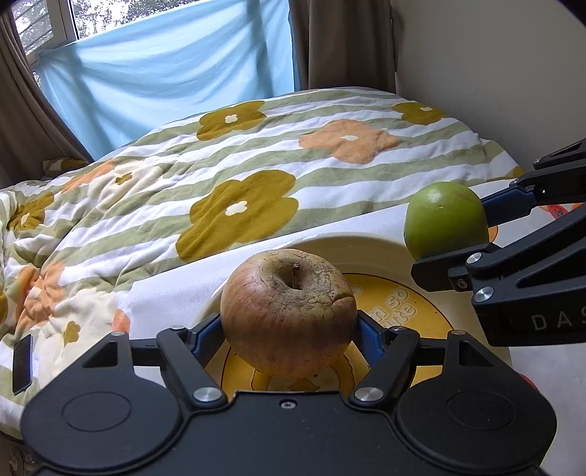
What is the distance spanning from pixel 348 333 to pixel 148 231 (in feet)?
1.928

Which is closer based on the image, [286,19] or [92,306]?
[92,306]

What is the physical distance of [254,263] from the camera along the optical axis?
138 millimetres

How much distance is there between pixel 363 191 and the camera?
57.0 cm

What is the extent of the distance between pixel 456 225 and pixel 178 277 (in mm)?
227

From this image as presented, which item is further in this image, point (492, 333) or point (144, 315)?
point (144, 315)

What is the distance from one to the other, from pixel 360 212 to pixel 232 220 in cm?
25.8

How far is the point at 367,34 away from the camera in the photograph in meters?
1.015

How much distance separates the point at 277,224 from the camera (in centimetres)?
51.3

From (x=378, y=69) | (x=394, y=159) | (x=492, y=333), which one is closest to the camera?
(x=492, y=333)

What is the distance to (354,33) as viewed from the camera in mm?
1007

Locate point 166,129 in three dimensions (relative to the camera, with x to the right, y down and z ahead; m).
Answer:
(-0.492, -0.500, 0.936)

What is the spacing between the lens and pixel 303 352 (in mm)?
115

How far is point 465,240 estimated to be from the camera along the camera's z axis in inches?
4.42

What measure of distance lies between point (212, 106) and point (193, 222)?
95.8 cm

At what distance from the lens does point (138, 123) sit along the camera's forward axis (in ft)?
3.721

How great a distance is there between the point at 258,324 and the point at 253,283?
19mm

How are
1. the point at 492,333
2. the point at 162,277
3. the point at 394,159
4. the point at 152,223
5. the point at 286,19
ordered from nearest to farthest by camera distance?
1. the point at 492,333
2. the point at 162,277
3. the point at 152,223
4. the point at 394,159
5. the point at 286,19

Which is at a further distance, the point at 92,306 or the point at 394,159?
the point at 394,159

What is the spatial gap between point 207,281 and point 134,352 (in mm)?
150

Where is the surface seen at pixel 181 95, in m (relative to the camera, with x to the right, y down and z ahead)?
(-0.537, -0.795, 1.130)

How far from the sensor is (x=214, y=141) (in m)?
0.835

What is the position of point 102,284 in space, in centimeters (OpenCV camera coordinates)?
(-41.1, 6.6, 50.0)
